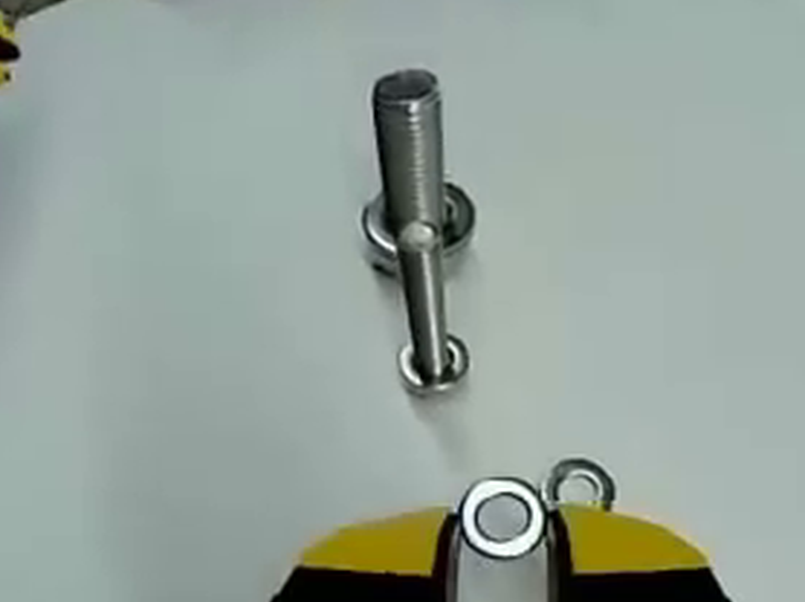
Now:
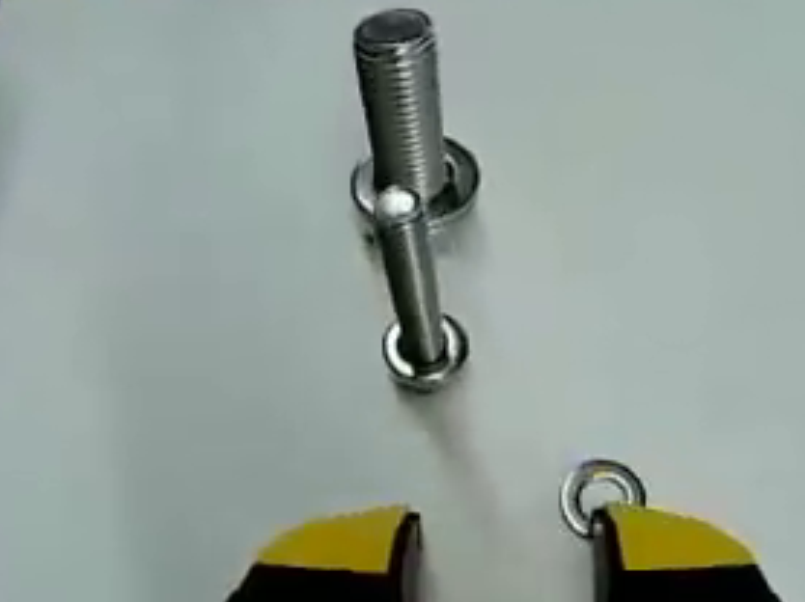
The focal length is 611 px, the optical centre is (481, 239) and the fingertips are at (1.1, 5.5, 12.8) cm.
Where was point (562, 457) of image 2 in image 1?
[546, 456]
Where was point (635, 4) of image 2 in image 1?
[620, 58]
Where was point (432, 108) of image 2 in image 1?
[437, 156]
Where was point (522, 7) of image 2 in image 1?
[515, 58]
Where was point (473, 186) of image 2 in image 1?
[469, 223]
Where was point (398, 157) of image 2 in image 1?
[406, 198]
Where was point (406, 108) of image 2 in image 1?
[416, 156]
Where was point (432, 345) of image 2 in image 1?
[439, 361]
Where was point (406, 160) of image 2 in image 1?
[413, 201]
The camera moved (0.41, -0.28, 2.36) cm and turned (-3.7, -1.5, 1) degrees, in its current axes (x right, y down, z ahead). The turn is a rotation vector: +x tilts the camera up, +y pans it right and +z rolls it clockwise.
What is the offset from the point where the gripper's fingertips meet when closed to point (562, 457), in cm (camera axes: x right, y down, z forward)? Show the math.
In image 1: (546, 456)
Lens distortion: small
Without the rotation = (546, 456) rotated by (3.7, 1.5, -1) degrees = (564, 412)
Parallax in y = 412 − 457 = -45 px
Pixels from centre = 412 − 239 = 173 px
Depth = (focal length × move down − pixels from centre × move ahead) / parallax = (611 × (-0.28) − 173 × 2.36) / (-45) = (-171.08 − 408.28) / (-45) = -579.36 / (-45) = 12.9 cm
Right of the camera ≈ 1.8 cm
Down from the camera ≈ 4.9 cm
From the fingertips = (right, down, depth) − fingertips = (1.8, 4.9, 12.9) − (1.1, 5.5, 12.8) = (0.7, -0.6, 0.1) cm
If I closed now, would that point be between the fingertips? yes
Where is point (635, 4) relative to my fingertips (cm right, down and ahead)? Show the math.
In image 1: (620, 58)
Lens distortion: too large to triangulate
Estimated depth ≈ 26.4 cm
Right of the camera ≈ 7.2 cm
Down from the camera ≈ -11.0 cm
From the fingertips = (right, down, depth) − fingertips = (7.2, -11.0, 26.4) − (1.1, 5.5, 12.8) = (6.1, -16.5, 13.6) cm
If I closed now, would that point be between the fingertips? no
